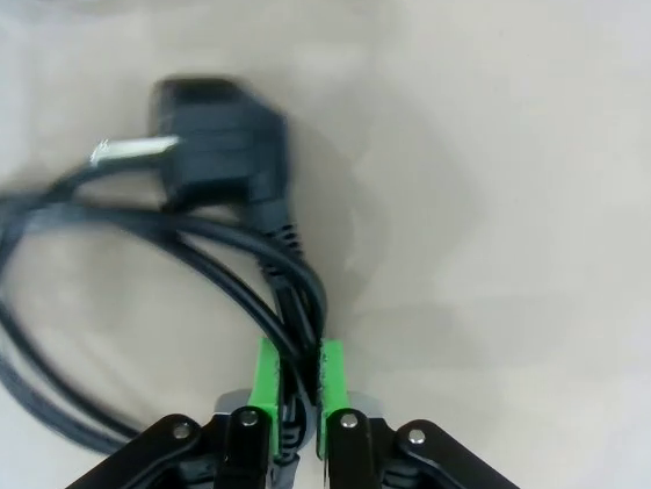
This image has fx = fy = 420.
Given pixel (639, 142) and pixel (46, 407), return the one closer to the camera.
Pixel (639, 142)
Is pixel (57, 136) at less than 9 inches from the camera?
Yes
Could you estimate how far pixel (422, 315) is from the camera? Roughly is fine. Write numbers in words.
Six inches
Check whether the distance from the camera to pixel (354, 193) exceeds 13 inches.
No
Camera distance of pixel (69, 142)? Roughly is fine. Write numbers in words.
Five inches
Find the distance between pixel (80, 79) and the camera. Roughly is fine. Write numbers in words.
Five inches
